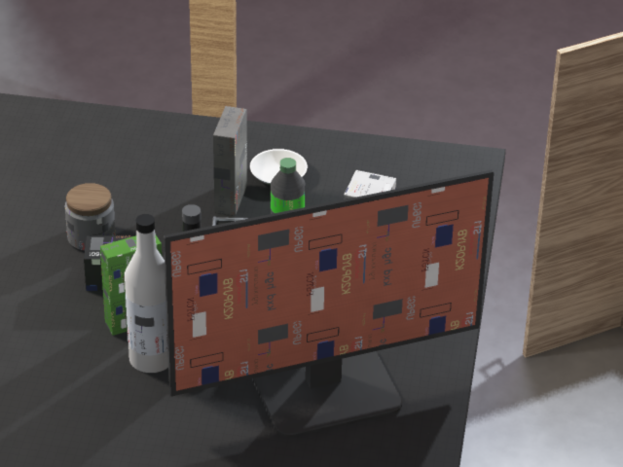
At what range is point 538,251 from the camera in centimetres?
448.7

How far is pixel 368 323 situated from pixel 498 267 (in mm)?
1734

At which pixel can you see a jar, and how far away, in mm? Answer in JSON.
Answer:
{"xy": [89, 213], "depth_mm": 3541}

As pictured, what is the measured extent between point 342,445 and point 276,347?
0.19m

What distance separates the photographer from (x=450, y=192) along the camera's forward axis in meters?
3.13

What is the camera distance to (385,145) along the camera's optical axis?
3.86 metres

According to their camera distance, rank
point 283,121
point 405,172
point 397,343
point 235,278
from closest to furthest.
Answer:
point 235,278, point 397,343, point 405,172, point 283,121

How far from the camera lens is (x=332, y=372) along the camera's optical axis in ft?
10.87

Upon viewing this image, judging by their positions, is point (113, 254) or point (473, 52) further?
point (473, 52)

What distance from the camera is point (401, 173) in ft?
12.43

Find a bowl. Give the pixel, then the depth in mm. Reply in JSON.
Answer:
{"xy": [270, 163], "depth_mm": 3796}

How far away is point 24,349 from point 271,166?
2.152ft

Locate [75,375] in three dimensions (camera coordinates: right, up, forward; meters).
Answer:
(-0.396, -0.237, 3.351)

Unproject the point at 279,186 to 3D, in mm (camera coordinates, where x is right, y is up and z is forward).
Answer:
(-56, 84, 3567)

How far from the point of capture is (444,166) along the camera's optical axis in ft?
12.49

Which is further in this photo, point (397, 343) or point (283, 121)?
point (283, 121)

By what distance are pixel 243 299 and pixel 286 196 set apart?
1.554 ft

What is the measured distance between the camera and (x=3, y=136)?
3.86m

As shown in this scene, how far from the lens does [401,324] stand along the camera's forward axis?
10.768 ft
